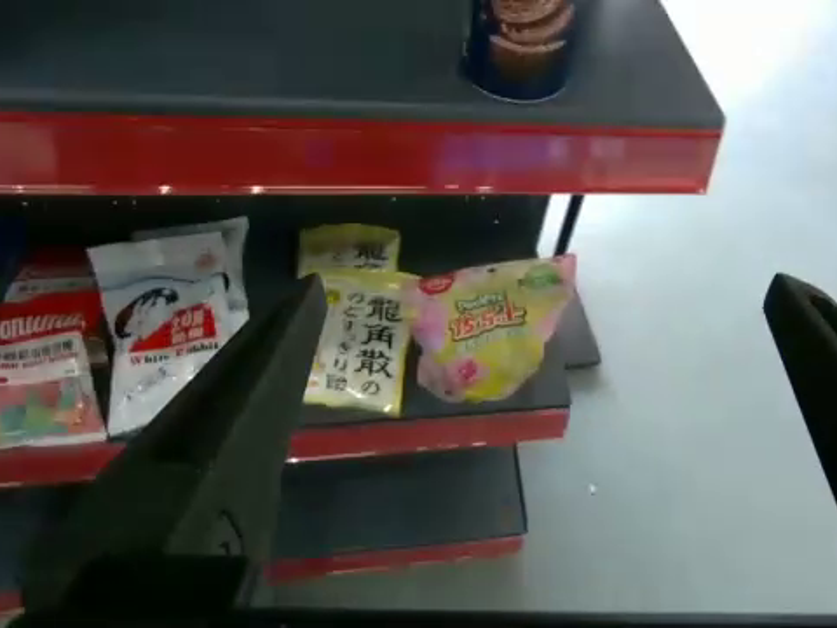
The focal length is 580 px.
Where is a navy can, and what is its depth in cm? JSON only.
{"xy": [522, 42], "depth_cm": 30.1}
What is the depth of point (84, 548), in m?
0.06
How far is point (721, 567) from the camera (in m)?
1.18
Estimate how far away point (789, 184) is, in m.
1.78
